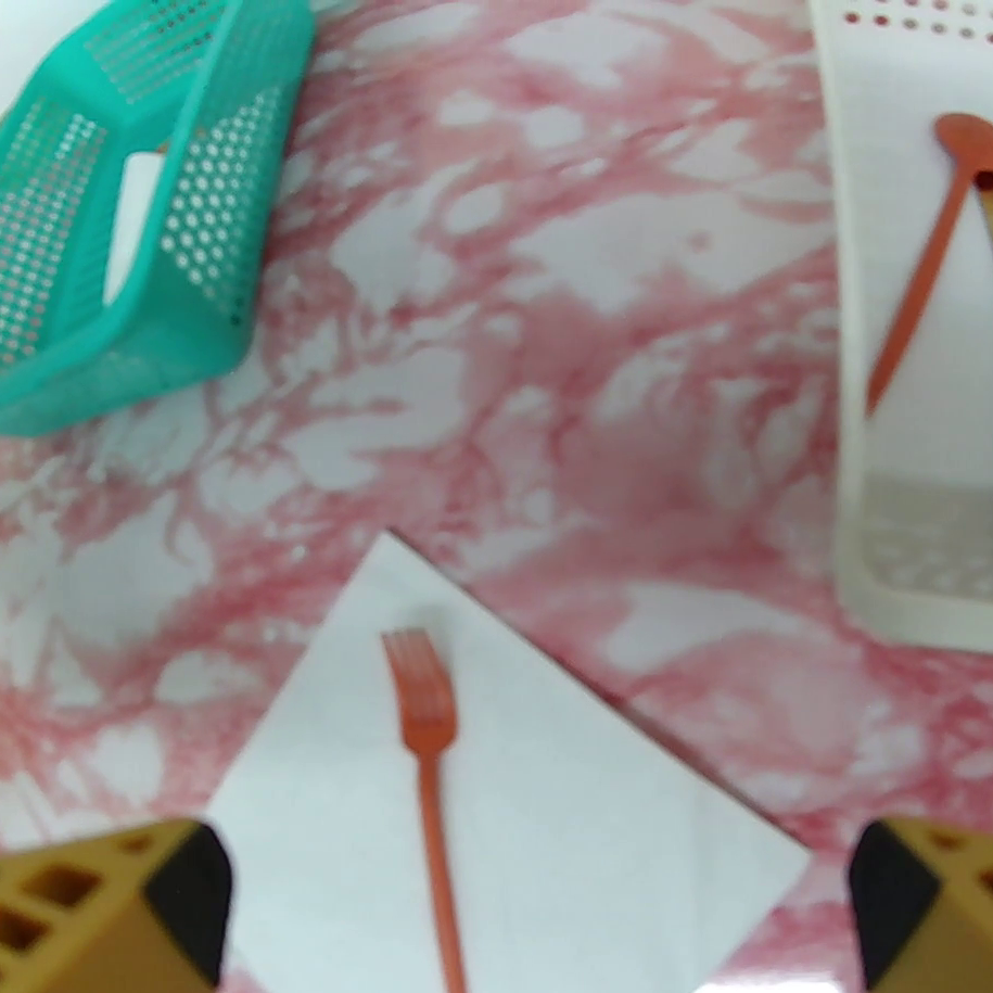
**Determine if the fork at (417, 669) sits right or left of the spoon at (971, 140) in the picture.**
left

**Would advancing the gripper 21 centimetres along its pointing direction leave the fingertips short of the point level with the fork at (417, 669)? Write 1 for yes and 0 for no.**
0

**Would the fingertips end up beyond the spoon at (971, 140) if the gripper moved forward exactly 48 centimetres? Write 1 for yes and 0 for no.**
1

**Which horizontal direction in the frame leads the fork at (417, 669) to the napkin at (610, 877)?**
right

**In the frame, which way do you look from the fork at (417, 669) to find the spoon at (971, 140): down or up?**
up

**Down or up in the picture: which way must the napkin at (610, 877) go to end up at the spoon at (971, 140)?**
up

